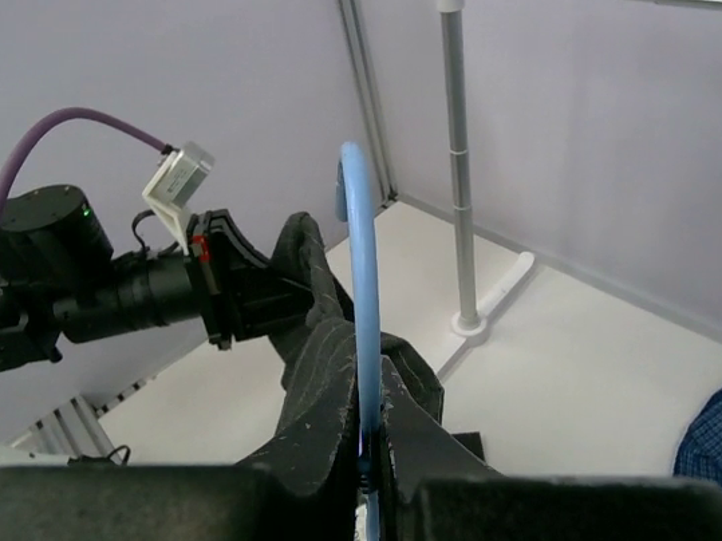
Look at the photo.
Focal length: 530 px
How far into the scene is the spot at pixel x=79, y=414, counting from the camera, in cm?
87 centimeters.
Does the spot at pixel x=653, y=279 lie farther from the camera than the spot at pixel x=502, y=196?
No.
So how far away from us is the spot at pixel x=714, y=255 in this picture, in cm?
68 centimeters.
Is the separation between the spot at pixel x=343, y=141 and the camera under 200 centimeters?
Yes.
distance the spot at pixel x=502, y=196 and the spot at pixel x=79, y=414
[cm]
81 centimeters.
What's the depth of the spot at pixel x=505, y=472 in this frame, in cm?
64 centimeters.
